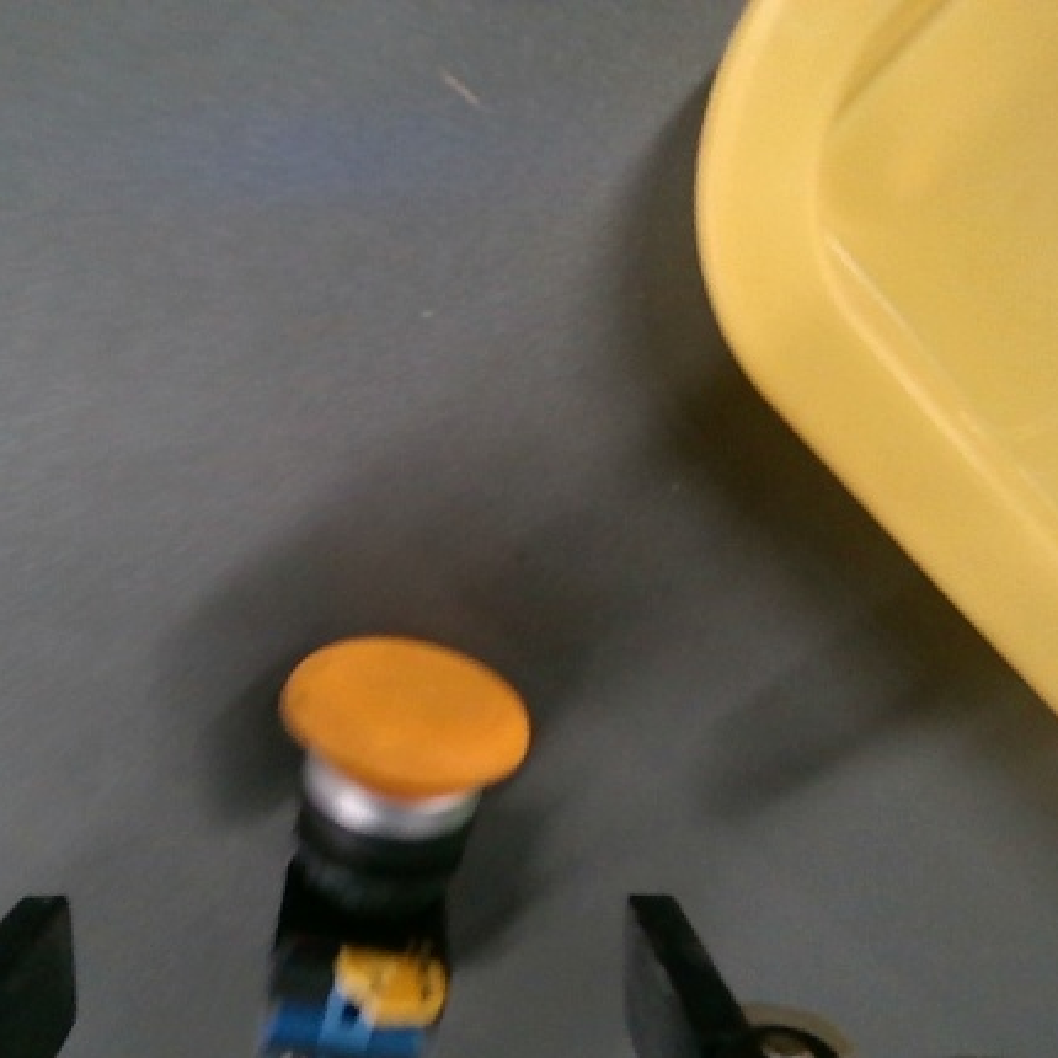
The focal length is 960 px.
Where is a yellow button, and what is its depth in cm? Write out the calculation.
Location: (404, 714)
Endpoints: (284, 718), (527, 718)
Size in pixels = 527 - 284 = 243 px
True size: about 3.9 cm
Depth = focal length * true size / size in pixels = 960 * 3.9 / 243 = 15.4 cm
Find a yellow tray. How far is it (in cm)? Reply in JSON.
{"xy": [936, 183], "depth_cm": 13.9}
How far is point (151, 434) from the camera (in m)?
0.153
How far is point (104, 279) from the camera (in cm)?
14.5
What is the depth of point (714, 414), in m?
0.153
